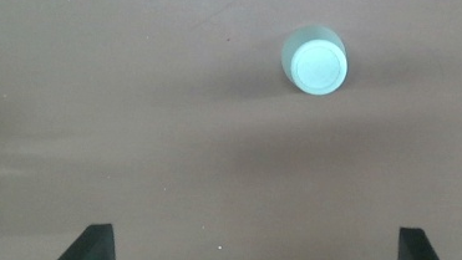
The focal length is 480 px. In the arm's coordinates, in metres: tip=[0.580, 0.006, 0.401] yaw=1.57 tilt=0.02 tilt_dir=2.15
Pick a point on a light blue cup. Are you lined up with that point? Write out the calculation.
Light blue cup: pixel (313, 52)
Where the gripper would land: (275, 79)
Error right in the picture ≈ 0.038 m
Error up in the picture ≈ 0.039 m
Picture right, in the arm's axes = (cos(yaw), sin(yaw)) = (cos(1.57), sin(1.57)) = (0.001, 1.000)
Picture up, in the arm's axes = (-sin(yaw), cos(yaw)) = (-1.000, 0.001)
Move = error right · picture right + error up · picture up = 0.038 · (0.001, 1.000) + 0.039 · (-1.000, 0.001) = (-0.039, 0.038) m
Goal = tip + move = (0.580, 0.006) + (-0.039, 0.038) = (0.541, 0.044) m
Length of the move = √((-0.039)² + 0.038²) = 0.054 m
Lined up (within 0.02 m)? 0.054 ≥ 0.02, so no
